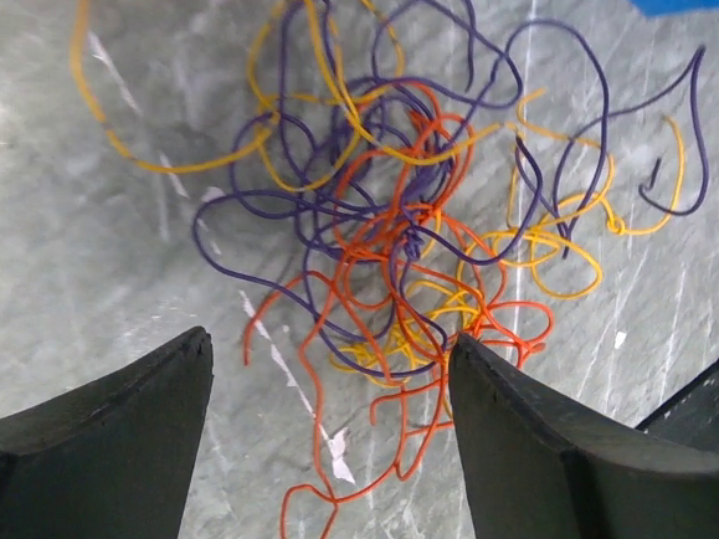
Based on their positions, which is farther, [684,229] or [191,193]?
[684,229]

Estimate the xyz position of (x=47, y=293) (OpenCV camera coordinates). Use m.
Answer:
(-0.104, 0.008, 0.177)

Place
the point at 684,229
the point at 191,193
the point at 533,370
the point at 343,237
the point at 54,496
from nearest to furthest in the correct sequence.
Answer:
the point at 54,496, the point at 191,193, the point at 343,237, the point at 533,370, the point at 684,229

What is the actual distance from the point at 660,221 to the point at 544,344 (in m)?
0.096

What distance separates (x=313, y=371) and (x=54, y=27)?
0.153 meters

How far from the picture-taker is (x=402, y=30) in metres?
0.204

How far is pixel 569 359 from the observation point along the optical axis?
0.297 m

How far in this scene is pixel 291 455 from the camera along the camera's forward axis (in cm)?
23.6

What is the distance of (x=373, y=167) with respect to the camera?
0.214 m

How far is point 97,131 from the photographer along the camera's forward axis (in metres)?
0.170

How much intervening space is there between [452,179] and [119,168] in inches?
5.06

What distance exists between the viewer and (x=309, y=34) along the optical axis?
19.0 centimetres

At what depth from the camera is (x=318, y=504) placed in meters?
0.251

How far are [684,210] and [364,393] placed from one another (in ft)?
0.693

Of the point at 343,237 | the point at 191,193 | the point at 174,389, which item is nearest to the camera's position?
the point at 174,389

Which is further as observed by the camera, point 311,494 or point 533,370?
point 533,370

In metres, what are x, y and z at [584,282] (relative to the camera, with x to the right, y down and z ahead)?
(0.119, 0.007, 0.285)

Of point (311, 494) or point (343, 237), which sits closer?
point (343, 237)

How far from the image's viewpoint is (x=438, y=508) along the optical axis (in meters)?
0.286

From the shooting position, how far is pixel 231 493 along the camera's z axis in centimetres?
22.8

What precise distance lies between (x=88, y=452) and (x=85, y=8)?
0.141 metres

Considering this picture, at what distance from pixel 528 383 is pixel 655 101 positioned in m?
0.229

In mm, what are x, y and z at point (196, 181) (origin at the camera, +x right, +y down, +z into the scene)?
(-57, -31, 188)
